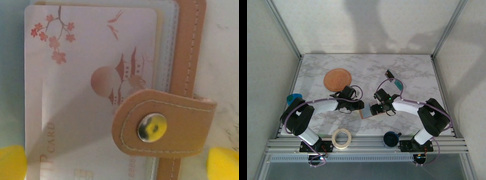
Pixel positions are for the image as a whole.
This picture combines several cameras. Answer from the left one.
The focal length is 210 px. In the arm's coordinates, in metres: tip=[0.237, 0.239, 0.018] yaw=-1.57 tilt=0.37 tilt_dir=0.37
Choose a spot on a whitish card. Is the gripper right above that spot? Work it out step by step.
Whitish card: at (83, 85)
Going straight down, the gripper lands at: (116, 157)
Gap right in the picture ~ -0.012 m
Gap up in the picture ~ 0.033 m
Picture right, in the arm's axes = (cos(yaw), sin(yaw)) = (cos(-1.57), sin(-1.57)) = (0.001, -1.000)
Picture up, in the arm's axes = (-sin(yaw), cos(yaw)) = (1.000, 0.001)
Move = gap right * picture right + gap up * picture up = -0.012 * (0.001, -1.000) + 0.033 * (1.000, 0.001) = (0.033, 0.012) m
Target = tip + move = (0.237, 0.239) + (0.033, 0.012) = (0.270, 0.251) m
Distance to move = sqrt(0.033**2 + 0.012**2) = 0.035 m
Lined up (within 0.02 m)? 0.035 >= 0.02, so no
